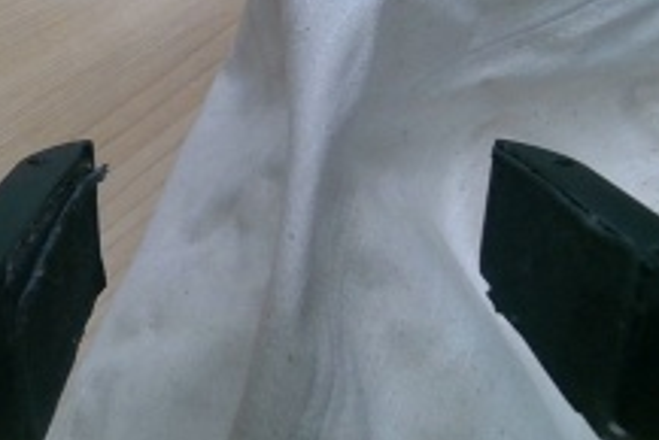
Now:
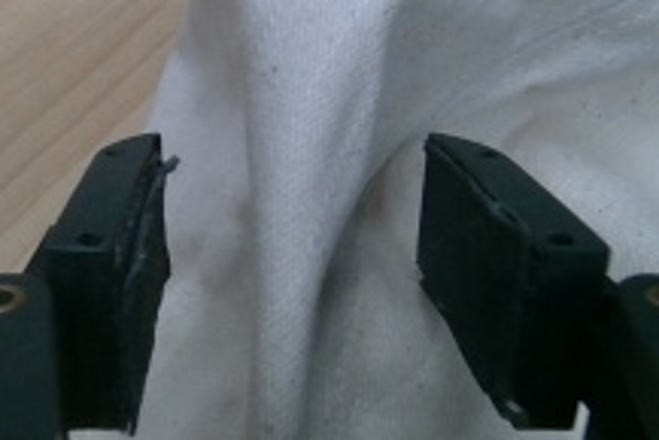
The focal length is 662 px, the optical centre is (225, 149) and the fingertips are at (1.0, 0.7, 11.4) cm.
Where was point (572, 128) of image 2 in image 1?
[526, 128]
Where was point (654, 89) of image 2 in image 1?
[590, 105]
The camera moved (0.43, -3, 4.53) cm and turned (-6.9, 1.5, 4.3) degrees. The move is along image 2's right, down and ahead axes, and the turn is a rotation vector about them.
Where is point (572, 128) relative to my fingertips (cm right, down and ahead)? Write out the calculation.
Match in image 1: (526, 128)
Lens distortion: small
With the camera's turn undone = (526, 128) rotated by (6.9, -1.5, -4.3) degrees = (504, 26)
Shift in y = 26 - 128 = -102 px
Pixels from centre = 26 - 149 = -123 px
Depth = (focal length * move down - pixels from centre * move ahead) / shift = (662 * (-3) - (-123) * 4.53) / (-102) = (-1986 - (-557.19)) / (-102) = -1428.81 / (-102) = 14.0 cm
Right of the camera = (x - centre x) * depth / focal length = (572 - 225) * 14.0 / 662 = 7.3 cm
Down from the camera = (y - centre y) * depth / focal length = (128 - 149) * 14.0 / 662 = -0.4 cm
From the fingertips = (right, down, depth) - fingertips = (7.3, -0.4, 14.0) - (1.0, 0.7, 11.4) = (6.3, -1.1, 2.6) cm
Between the fingers? no
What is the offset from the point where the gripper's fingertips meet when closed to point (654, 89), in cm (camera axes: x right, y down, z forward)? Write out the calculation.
Match in image 1: (590, 105)
Lens distortion: small
With the camera's turn undone = (590, 105) rotated by (6.9, -1.5, -4.3) degrees = (567, -2)
Shift in y = -2 - 89 = -91 px
Pixels from centre = -2 - 149 = -151 px
Depth = (focal length * move down - pixels from centre * move ahead) / shift = (662 * (-3) - (-151) * 4.53) / (-91) = (-1986 - (-684.03)) / (-91) = -1301.97 / (-91) = 14.3 cm
Right of the camera = (x - centre x) * depth / focal length = (654 - 225) * 14.3 / 662 = 9.3 cm
Down from the camera = (y - centre y) * depth / focal length = (89 - 149) * 14.3 / 662 = -1.3 cm
From the fingertips = (right, down, depth) - fingertips = (9.3, -1.3, 14.3) - (1.0, 0.7, 11.4) = (8.3, -2.0, 2.9) cm
Between the fingers? no
